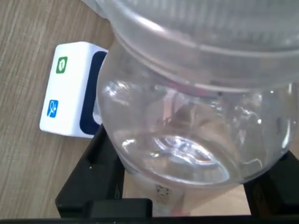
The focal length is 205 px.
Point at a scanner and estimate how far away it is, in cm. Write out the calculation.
Position in the image: (72, 93)
Edge pixels: (67, 135), (85, 42)
Apparent size = √((85 − 67)² + (135 − 42)²) = 95 px
True size ≈ 9.4 cm
Depth = focal length × true size / apparent size = 205 × 9.4 / 95 = 20.3 cm
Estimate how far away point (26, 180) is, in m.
0.214
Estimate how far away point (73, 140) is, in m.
0.247
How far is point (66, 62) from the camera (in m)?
0.209
